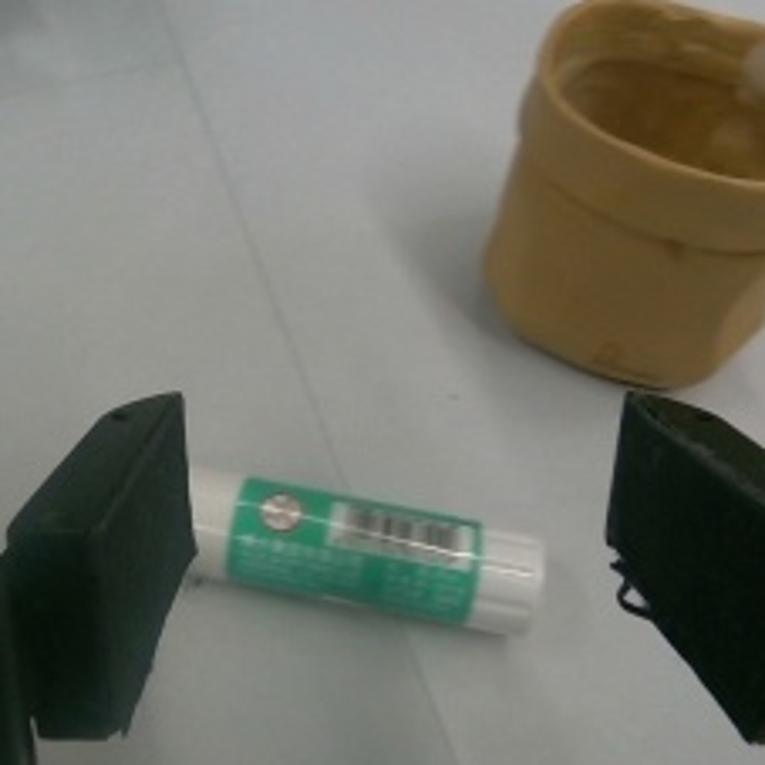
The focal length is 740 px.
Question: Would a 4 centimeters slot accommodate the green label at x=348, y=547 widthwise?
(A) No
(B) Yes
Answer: (B)

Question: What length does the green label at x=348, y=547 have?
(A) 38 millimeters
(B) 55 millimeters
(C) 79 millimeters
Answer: (B)

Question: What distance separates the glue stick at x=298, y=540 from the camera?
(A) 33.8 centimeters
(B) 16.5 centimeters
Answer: (B)

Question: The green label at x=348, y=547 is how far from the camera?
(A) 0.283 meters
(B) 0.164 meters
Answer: (B)

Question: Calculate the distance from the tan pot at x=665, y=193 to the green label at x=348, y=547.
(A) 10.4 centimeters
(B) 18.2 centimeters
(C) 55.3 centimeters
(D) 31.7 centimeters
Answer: (A)

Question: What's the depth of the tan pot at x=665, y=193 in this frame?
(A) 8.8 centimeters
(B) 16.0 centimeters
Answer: (B)

